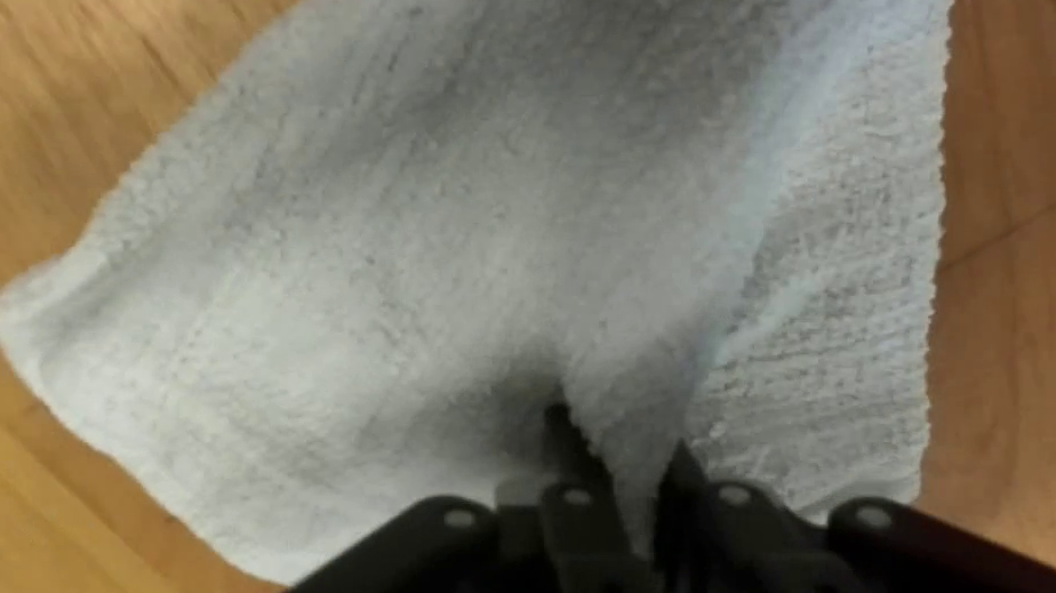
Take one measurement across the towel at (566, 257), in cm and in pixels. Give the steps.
True span: about 16.4 cm
Edge pixels: (54, 257), (938, 257)
Span in pixels = 938 - 54 = 884 px
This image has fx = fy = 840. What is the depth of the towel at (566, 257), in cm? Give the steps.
Depth = focal length * true span / span in pixels = 840 * 16.4 / 884 = 15.6 cm
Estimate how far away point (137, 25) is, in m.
0.156
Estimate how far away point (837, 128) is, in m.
0.141
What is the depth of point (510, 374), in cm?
16.1
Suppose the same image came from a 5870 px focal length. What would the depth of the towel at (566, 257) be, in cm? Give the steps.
Depth = focal length * true span / span in pixels = 5870 * 16.4 / 884 = 108.9 cm
